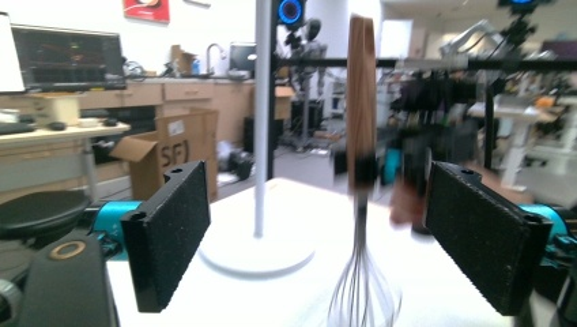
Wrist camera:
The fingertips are 24.7 centimetres off the work surface.
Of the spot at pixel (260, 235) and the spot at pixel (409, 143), the spot at pixel (260, 235) is lower.
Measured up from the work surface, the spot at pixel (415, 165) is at 22.4 centimetres.
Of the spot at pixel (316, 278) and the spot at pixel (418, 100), the spot at pixel (316, 278) is lower.
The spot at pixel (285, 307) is 0.0 centimetres above the work surface.
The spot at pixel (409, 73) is 29.2 centimetres above the work surface.
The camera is 28.6 centimetres above the work surface.
